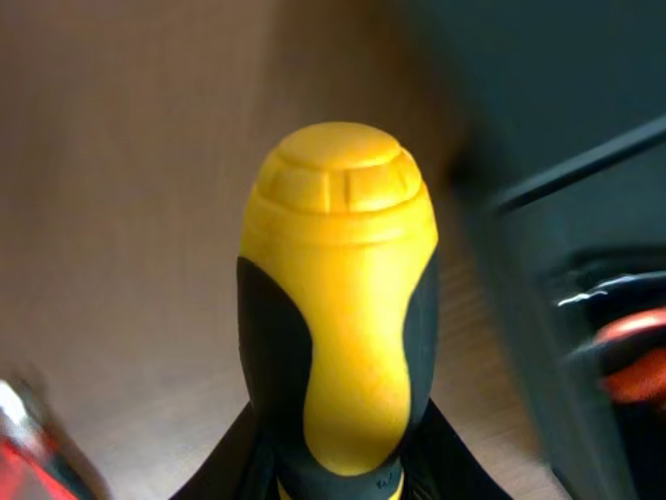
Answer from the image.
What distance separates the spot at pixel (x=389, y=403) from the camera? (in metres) 0.063 metres
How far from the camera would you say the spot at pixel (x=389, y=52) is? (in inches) 7.9 inches
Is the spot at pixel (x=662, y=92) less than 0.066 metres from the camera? Nope
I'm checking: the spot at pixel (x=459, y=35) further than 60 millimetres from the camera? Yep
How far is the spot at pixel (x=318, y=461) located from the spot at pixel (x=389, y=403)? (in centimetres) 1.5 centimetres
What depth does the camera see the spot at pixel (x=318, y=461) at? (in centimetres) 6.7 centimetres
